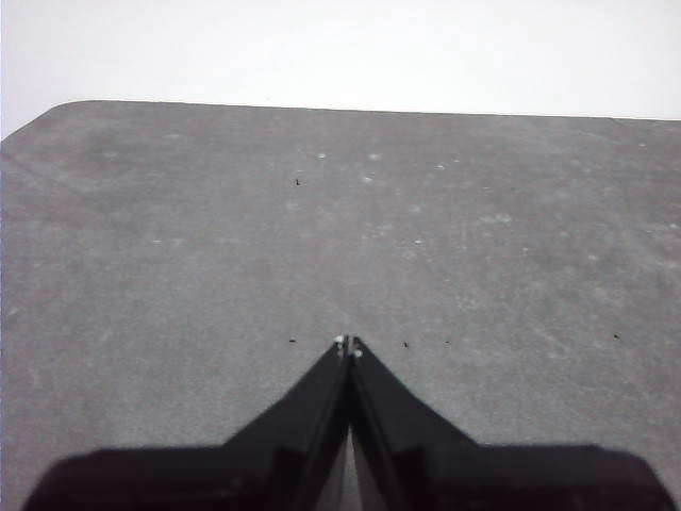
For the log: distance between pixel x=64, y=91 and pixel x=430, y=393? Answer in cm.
68.9 cm
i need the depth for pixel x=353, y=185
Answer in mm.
517 mm
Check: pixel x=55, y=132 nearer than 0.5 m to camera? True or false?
false
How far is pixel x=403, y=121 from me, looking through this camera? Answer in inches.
28.2 in
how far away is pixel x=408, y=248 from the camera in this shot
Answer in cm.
41.5 cm
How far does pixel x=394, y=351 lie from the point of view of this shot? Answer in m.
0.306 m
